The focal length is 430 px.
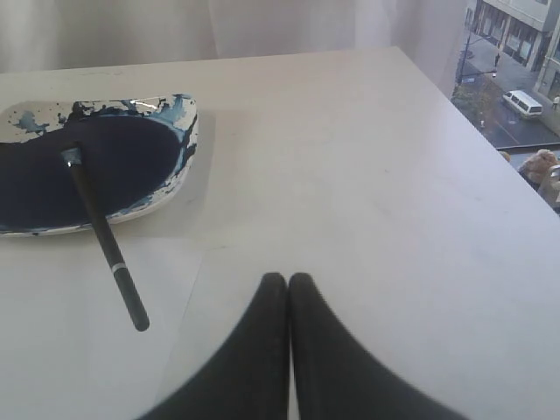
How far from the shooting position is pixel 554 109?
202.8 centimetres

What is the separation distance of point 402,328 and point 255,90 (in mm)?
405

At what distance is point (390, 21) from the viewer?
749 millimetres

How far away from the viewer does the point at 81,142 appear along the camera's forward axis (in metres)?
0.48

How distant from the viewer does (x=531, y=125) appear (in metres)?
1.92

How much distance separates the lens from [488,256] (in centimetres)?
33.3

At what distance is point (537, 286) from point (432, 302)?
0.255 ft

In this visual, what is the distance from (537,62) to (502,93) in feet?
1.61

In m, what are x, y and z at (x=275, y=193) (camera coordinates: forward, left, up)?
(0.408, 0.003, -0.002)

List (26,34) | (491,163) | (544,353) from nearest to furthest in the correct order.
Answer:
(544,353) < (491,163) < (26,34)

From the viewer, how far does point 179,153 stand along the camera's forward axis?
45.5 centimetres

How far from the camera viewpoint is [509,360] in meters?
0.27

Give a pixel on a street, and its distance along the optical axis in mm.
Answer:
(500,109), 2046 mm

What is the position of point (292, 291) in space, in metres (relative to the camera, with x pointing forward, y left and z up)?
(0.105, -0.003, -0.024)

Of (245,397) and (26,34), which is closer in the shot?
(245,397)

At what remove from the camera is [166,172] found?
0.43 m

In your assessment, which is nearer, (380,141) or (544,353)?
(544,353)

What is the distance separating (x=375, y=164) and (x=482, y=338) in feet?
0.68
